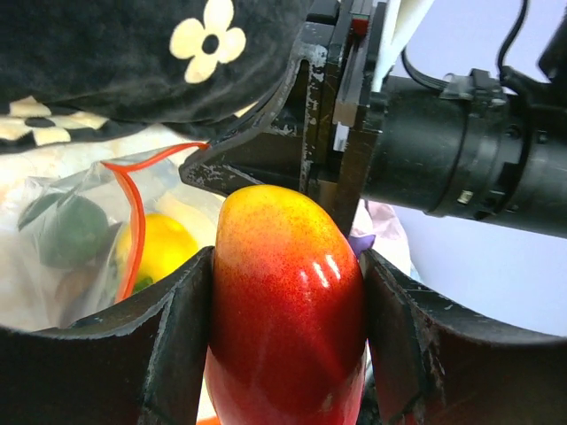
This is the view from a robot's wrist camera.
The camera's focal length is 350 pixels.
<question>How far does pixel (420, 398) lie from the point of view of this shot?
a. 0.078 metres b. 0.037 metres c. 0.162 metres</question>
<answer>a. 0.078 metres</answer>
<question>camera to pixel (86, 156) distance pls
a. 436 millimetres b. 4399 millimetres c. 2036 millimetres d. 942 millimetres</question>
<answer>a. 436 millimetres</answer>
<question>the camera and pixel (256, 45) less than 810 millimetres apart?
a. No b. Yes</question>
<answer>b. Yes</answer>
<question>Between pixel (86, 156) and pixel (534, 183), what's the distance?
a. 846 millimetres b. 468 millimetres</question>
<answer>b. 468 millimetres</answer>
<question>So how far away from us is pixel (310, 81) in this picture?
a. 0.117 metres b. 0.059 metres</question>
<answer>a. 0.117 metres</answer>
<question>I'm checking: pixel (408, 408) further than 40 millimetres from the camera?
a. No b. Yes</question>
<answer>b. Yes</answer>
